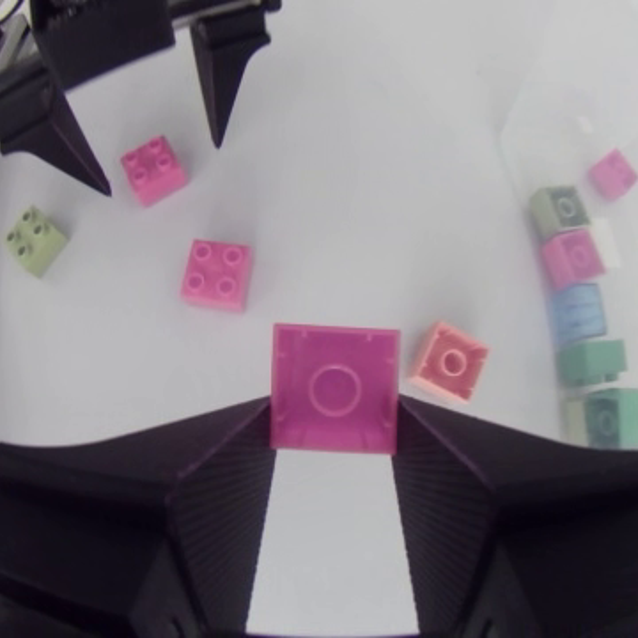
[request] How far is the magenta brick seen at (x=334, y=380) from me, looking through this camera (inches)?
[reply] Its depth is about 3.9 in.
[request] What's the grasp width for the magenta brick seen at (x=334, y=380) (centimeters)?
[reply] Probably around 3.1 cm.
